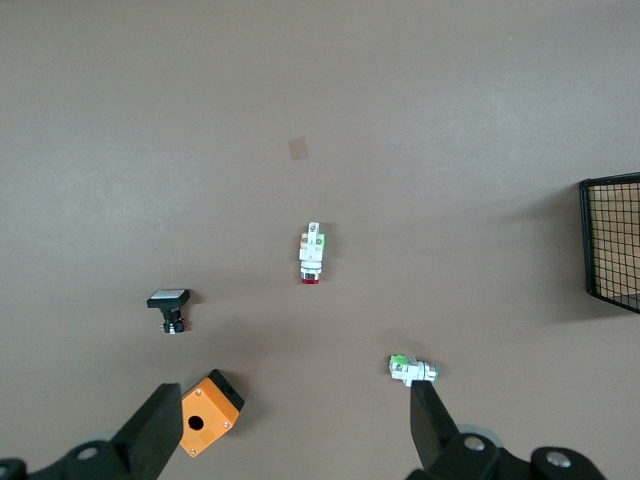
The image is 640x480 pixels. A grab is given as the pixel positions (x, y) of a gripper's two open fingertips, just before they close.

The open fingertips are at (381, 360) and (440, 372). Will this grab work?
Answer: Yes

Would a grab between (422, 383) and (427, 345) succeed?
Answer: Yes

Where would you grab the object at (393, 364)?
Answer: [[403, 340], [418, 382]]

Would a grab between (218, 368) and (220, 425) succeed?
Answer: No

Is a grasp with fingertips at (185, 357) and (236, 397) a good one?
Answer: No

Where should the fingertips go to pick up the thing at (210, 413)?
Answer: [[188, 387], [238, 421]]

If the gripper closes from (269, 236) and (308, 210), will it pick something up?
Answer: No

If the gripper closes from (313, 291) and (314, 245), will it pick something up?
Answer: No

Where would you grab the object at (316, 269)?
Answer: [[295, 251], [331, 252]]

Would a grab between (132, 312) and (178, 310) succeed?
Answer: No

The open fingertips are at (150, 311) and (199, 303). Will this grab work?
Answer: Yes

